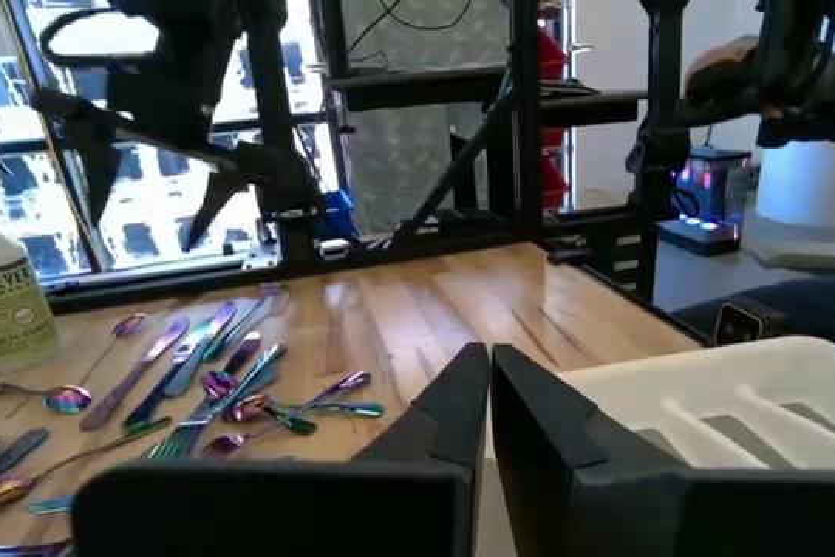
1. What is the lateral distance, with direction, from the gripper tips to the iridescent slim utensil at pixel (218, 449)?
0.180 meters left
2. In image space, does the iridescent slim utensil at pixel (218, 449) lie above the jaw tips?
No
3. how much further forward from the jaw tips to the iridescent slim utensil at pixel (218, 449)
Around 0.214 meters
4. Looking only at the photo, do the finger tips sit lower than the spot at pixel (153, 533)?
No
